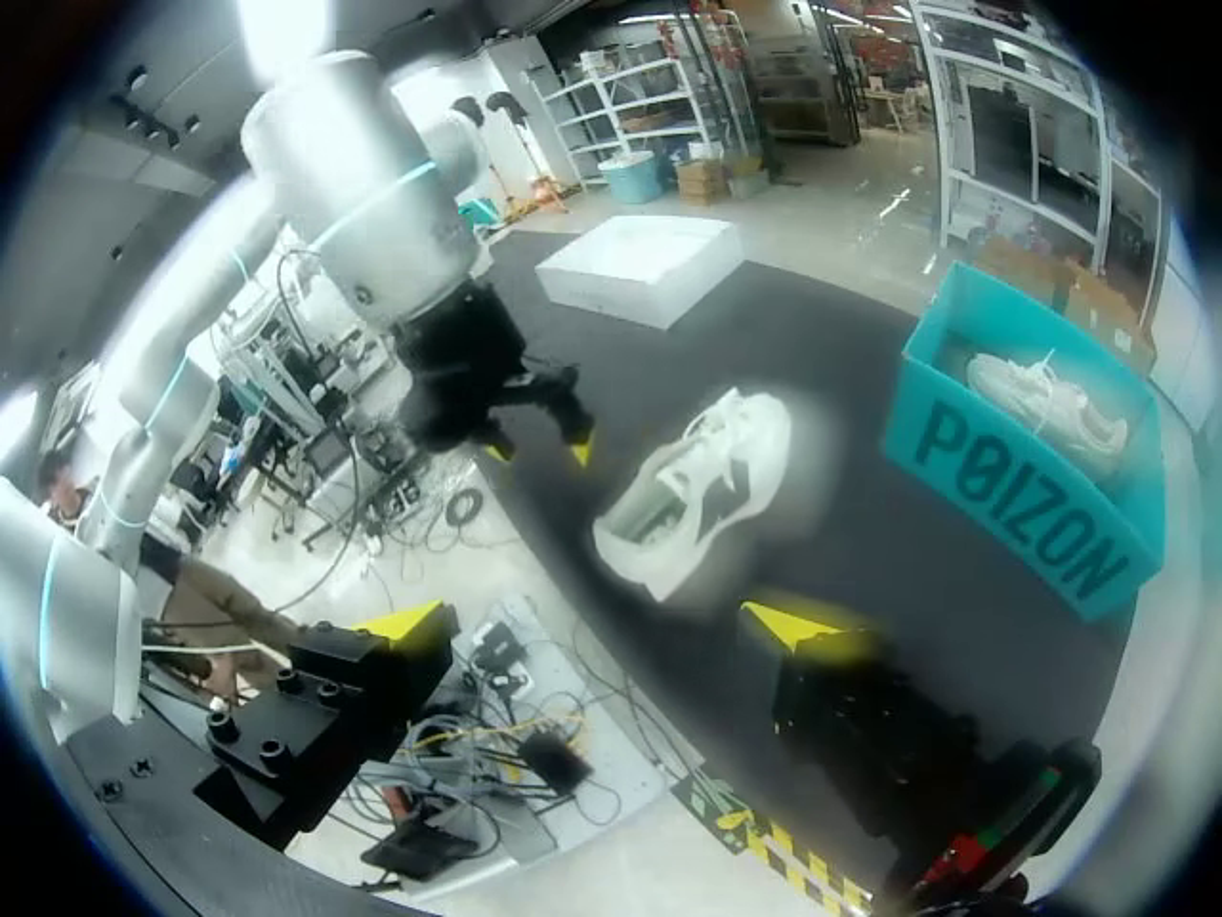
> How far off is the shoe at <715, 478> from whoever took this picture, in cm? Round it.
It's roughly 40 centimeters from the lens.
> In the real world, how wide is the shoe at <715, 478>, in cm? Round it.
12 centimeters, roughly.
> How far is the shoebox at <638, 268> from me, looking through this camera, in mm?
About 687 millimeters.
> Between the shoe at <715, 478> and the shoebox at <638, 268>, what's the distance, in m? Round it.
Straight line: 0.47 meters.
